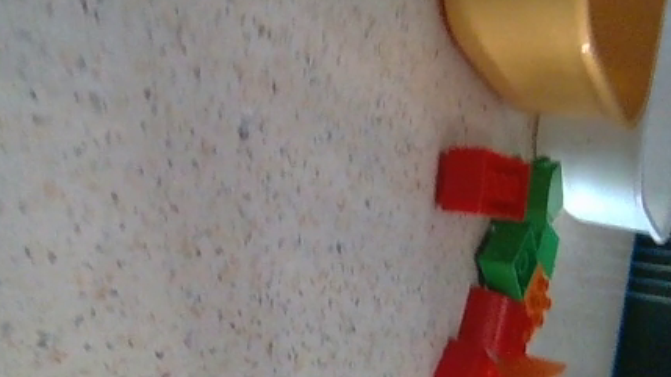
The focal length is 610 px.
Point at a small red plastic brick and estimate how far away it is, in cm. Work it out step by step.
Pixel: (479, 180)
Edge pixels: (478, 212), (487, 149)
Apparent size = sqrt((487 - 478)^2 + (212 - 149)^2) = 64 px
True size: about 3.0 cm
Distance = focal length * true size / apparent size = 610 * 3.0 / 64 = 28.6 cm
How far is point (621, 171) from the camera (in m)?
0.358
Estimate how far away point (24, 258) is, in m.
0.146
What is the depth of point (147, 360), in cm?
17.8
